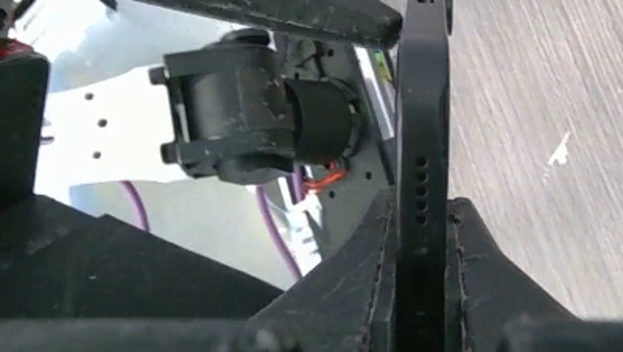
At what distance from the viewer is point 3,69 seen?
6.37 inches

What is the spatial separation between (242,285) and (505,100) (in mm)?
301

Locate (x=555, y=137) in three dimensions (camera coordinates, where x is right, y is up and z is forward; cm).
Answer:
(15.0, 2.3, 39.8)

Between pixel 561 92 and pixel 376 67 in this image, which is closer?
pixel 561 92

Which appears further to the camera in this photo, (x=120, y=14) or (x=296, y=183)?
(x=120, y=14)

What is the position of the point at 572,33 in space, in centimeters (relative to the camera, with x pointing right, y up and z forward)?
(15.8, 8.6, 38.5)

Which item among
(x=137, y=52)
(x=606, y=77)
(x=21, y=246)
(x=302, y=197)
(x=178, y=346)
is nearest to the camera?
(x=178, y=346)

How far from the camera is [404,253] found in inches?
3.81

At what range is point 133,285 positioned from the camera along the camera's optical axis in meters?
0.161

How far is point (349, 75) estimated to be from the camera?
20.08 inches

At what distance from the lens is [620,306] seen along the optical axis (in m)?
0.373

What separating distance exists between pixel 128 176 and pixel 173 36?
30.4 centimetres

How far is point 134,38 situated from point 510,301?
2.285 feet

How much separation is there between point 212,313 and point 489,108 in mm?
317

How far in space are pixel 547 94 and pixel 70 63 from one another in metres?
0.602

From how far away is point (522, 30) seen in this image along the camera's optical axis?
0.410m

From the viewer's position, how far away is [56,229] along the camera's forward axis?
17.6cm

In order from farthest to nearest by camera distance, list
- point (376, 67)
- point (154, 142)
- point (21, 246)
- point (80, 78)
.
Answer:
point (80, 78) > point (376, 67) > point (154, 142) > point (21, 246)

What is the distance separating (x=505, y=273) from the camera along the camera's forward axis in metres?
0.092

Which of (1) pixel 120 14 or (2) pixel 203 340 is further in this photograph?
(1) pixel 120 14

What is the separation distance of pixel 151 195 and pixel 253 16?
0.615 meters

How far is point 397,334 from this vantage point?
2.85 inches

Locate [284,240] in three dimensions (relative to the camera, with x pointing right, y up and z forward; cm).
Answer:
(-2.0, -5.3, 57.5)
